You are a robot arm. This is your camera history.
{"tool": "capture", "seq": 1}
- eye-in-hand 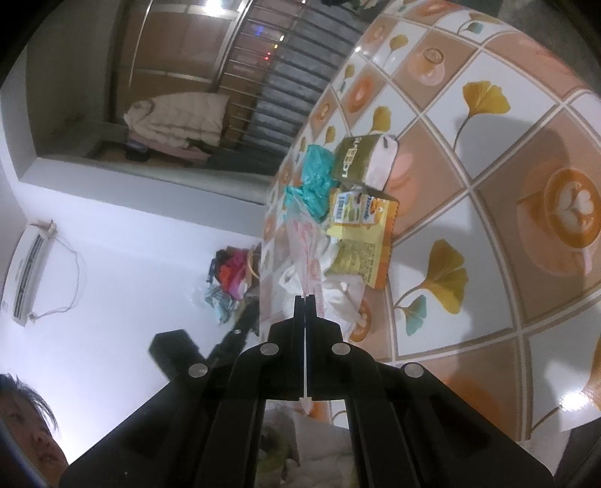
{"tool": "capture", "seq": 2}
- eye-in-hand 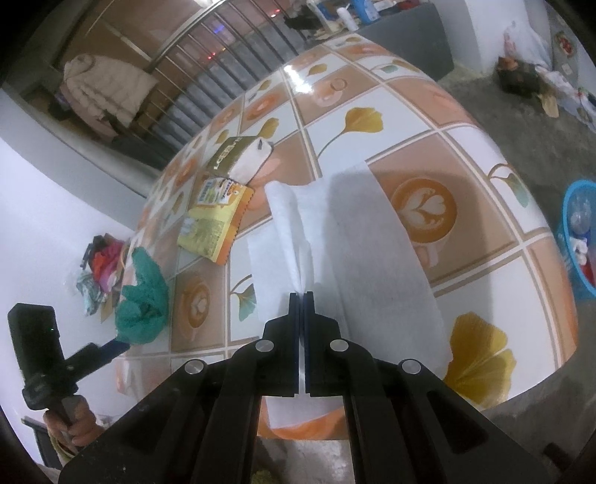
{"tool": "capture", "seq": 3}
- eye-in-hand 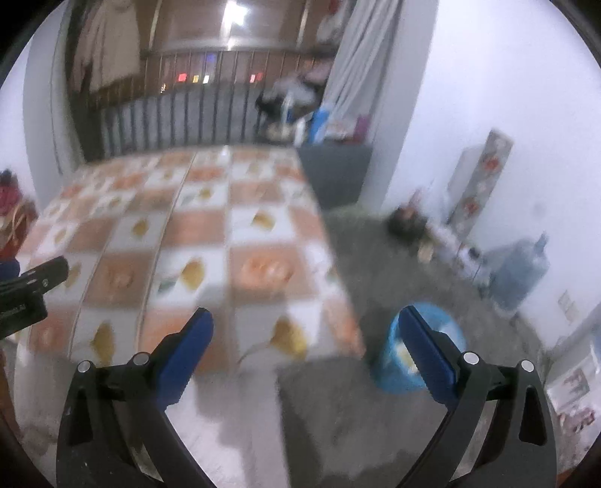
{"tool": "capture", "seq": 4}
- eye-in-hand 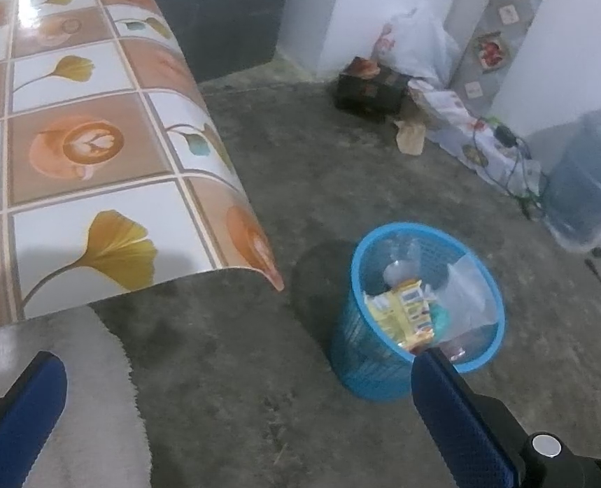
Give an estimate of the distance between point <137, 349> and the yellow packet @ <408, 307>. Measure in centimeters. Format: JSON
{"answer_cm": 42.7}
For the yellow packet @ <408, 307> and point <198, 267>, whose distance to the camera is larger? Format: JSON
{"answer": "yellow packet @ <408, 307>"}
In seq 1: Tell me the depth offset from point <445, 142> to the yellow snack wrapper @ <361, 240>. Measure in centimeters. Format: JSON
{"answer_cm": 7.7}
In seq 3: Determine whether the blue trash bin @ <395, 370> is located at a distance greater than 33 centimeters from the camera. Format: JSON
{"answer": true}
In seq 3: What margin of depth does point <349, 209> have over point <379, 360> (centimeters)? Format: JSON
{"answer_cm": 75.8}
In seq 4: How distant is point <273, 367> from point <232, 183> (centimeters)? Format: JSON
{"answer_cm": 49.8}
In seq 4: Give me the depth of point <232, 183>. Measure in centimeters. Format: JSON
{"answer_cm": 26.9}
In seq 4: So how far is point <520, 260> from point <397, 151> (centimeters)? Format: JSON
{"answer_cm": 45.1}
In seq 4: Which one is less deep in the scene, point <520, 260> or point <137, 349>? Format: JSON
{"answer": "point <137, 349>"}
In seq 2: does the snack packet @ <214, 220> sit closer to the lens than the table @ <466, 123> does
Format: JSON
{"answer": false}
